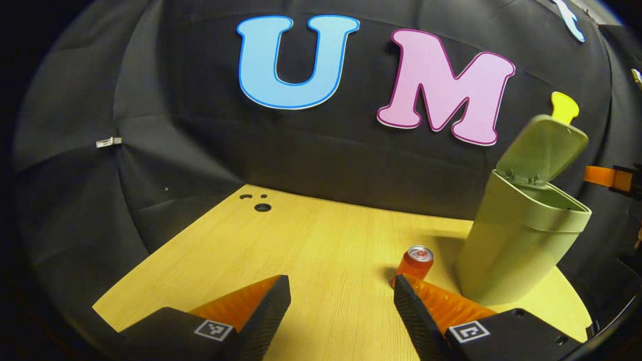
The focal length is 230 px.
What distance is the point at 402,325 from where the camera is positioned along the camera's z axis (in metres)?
0.311

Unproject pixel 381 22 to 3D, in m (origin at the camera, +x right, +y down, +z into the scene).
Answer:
(0.141, -0.453, 0.413)

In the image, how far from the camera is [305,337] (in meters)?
0.285

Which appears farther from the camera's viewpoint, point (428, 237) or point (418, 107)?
point (428, 237)

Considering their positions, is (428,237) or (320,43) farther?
(428,237)

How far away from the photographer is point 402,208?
68.9cm

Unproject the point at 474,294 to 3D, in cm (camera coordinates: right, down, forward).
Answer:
(31.8, 28.0, 33.3)

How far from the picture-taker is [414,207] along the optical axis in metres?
0.672

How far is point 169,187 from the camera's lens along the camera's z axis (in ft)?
2.236

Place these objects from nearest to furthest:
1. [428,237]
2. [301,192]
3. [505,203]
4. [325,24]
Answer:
[505,203], [325,24], [428,237], [301,192]

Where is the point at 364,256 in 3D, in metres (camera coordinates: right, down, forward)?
(0.103, 0.210, 0.509)

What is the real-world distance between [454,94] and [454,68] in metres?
0.080

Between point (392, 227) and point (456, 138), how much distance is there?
0.352 metres

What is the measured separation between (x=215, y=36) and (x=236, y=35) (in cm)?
7.9

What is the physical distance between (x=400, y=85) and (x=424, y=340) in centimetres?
56.9

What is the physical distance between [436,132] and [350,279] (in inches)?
18.32

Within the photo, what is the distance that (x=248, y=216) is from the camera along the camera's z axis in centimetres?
62.0

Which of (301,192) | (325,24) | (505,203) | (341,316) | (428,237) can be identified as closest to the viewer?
(505,203)

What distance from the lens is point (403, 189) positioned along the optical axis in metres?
0.645

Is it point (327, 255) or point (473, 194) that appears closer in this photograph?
point (327, 255)

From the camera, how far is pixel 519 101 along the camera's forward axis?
1.273ft

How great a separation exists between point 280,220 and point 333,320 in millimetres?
359

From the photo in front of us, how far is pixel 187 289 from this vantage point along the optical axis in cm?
33.0
